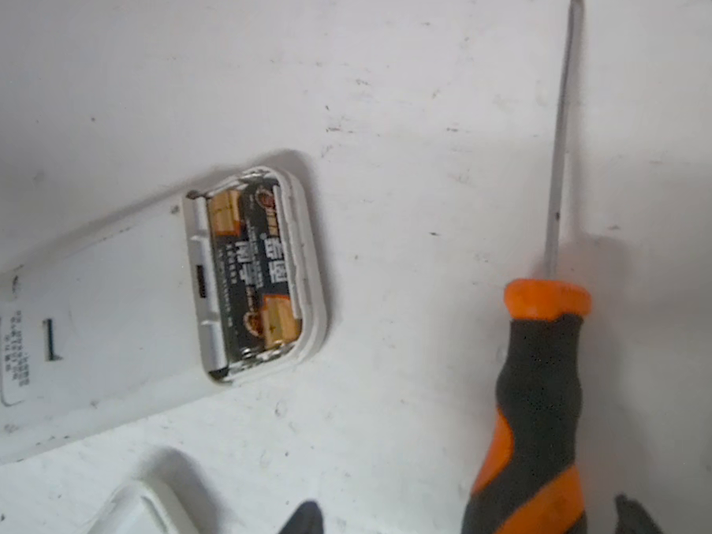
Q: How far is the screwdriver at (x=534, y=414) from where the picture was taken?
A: approx. 0.108 metres
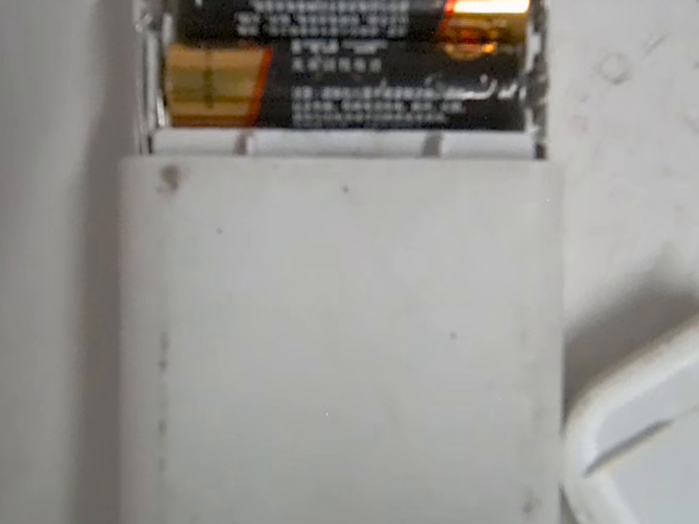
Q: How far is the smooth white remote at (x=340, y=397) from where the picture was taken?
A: approx. 0.083 metres
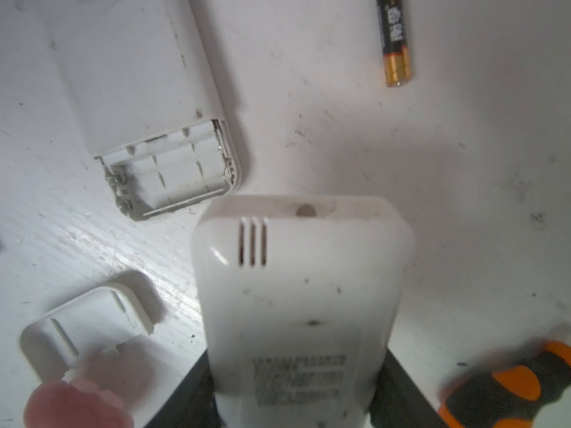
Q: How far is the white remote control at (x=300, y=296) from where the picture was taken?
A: approx. 0.057 metres
